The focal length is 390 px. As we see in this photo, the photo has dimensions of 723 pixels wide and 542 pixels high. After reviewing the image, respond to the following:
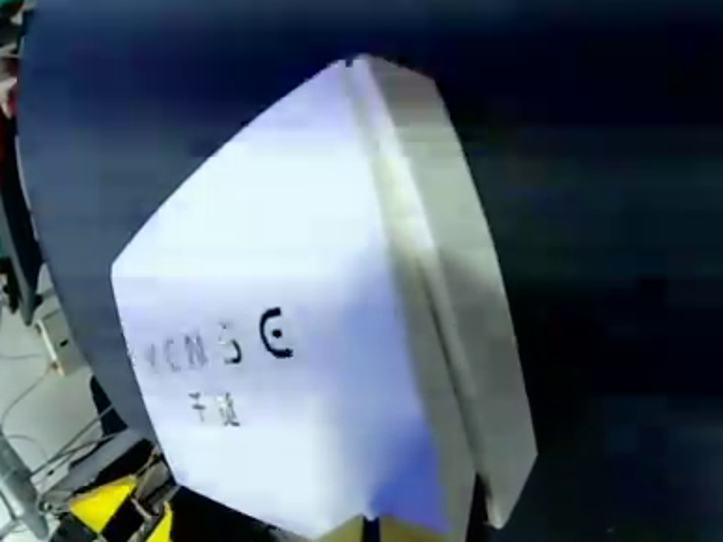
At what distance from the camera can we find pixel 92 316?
0.431m

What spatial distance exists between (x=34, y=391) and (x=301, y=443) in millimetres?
3003

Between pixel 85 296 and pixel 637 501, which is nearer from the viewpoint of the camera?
pixel 637 501

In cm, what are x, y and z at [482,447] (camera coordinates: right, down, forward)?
(3.2, 4.5, 9.1)

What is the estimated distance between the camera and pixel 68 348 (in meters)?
2.081

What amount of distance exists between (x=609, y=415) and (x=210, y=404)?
0.498 feet

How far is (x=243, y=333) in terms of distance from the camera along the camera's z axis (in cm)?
12.0

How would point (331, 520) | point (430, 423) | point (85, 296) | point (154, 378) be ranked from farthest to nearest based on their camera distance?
point (85, 296) > point (154, 378) > point (331, 520) > point (430, 423)

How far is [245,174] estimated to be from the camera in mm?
110

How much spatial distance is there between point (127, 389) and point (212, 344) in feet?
1.391

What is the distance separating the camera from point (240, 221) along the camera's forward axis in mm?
114

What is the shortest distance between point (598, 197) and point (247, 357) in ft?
0.388

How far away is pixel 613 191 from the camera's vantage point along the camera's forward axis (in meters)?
0.094

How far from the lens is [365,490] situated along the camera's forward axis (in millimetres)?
95

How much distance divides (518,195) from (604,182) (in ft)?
0.089

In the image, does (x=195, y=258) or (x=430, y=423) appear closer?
(x=430, y=423)

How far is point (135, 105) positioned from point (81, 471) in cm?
178.9

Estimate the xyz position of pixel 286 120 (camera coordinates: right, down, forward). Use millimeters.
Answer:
(-19, -41, 99)

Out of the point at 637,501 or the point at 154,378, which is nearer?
the point at 637,501

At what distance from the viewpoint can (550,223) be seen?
10.8 cm

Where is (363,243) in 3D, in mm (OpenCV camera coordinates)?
(0, -6, 88)

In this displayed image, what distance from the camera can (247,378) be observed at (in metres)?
0.122

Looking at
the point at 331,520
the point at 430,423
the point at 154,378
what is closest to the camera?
the point at 430,423
